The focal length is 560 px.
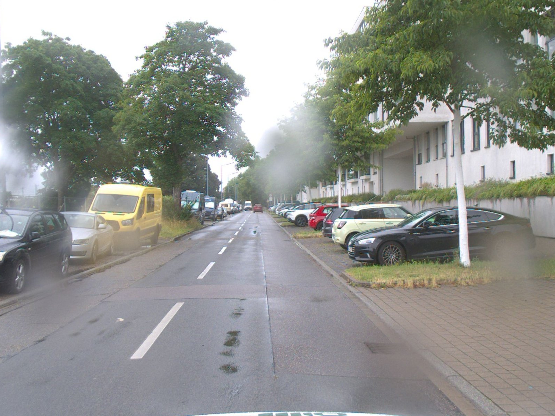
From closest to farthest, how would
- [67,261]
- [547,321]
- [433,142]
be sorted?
[547,321]
[67,261]
[433,142]

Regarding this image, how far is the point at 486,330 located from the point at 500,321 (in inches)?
20.9

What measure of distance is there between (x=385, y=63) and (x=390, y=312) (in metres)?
4.13

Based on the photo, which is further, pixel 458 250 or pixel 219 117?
pixel 219 117

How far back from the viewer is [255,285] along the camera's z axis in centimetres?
1120

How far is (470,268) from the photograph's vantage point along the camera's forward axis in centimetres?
1173

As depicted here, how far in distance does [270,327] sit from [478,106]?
6393 mm

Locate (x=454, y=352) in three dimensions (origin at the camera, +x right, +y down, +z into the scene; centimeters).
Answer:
(194, 151, 616)

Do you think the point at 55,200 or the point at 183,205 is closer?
the point at 183,205

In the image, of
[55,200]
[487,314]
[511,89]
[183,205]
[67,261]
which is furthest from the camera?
[55,200]

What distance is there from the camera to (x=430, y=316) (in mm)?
7905

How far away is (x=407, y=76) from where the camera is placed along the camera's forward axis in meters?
9.37

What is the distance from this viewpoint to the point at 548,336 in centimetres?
659

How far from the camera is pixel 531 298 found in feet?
29.3

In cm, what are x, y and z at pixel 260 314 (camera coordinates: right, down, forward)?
(-24, 147, 810)

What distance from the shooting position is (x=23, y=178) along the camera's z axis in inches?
2202

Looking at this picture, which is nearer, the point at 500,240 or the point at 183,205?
the point at 500,240

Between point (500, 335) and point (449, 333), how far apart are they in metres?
0.60

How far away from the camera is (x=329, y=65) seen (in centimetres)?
1076

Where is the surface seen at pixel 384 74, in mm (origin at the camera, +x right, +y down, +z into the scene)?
(1900, -2251, 9912)

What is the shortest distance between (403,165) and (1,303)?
5178cm

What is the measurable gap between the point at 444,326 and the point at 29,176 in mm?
55968

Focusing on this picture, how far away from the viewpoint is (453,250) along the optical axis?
39.6 feet
